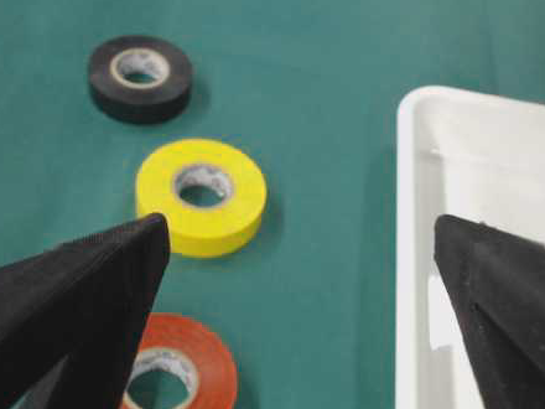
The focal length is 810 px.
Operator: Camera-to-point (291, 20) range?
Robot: Estimated at 60.8 centimetres.
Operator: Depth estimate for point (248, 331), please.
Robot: About 42.8 centimetres.
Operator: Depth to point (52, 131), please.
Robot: 50.0 centimetres.
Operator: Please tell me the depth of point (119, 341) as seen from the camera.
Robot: Roughly 13.2 centimetres from the viewpoint.
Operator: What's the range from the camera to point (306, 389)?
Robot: Its depth is about 41.1 centimetres.
